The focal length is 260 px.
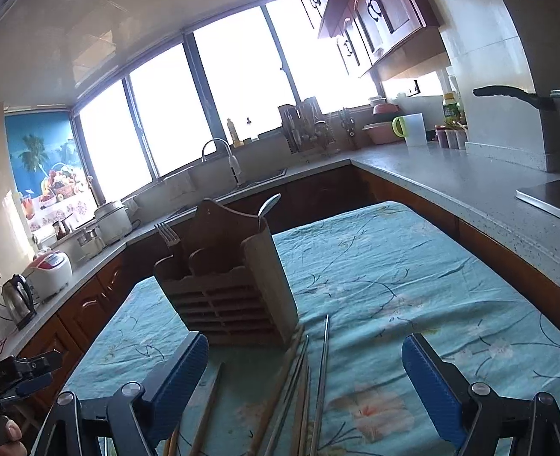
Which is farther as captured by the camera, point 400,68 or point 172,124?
point 172,124

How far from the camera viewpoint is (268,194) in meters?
1.369

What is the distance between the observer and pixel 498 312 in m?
0.203

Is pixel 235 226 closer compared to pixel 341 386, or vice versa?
pixel 341 386

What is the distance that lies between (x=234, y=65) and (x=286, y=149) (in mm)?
887

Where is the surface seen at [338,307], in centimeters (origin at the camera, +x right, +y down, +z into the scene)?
(7.7, 10.4, 33.0)

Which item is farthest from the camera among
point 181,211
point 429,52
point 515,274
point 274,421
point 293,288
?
point 181,211

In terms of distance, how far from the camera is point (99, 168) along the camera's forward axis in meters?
2.085

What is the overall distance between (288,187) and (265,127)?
32.90 inches

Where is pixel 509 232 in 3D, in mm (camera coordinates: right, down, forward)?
(296, -6, 248)

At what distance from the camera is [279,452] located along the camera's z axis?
16.4 centimetres

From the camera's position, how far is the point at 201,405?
0.240m

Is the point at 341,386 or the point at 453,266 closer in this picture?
the point at 341,386

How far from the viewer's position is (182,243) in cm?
35.1

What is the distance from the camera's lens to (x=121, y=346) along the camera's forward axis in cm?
41.5

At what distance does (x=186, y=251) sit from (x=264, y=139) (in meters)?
1.575

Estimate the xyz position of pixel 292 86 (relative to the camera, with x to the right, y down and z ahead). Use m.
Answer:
(0.076, -1.103, 1.838)

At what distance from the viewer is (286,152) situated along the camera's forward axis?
5.831 ft

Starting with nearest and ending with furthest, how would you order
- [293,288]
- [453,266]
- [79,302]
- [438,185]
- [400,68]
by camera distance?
[453,266], [293,288], [438,185], [79,302], [400,68]

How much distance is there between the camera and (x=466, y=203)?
0.360 meters

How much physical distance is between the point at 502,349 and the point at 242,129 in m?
1.978

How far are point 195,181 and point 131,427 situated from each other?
199.4 cm

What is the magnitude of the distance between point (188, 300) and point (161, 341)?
0.538 feet
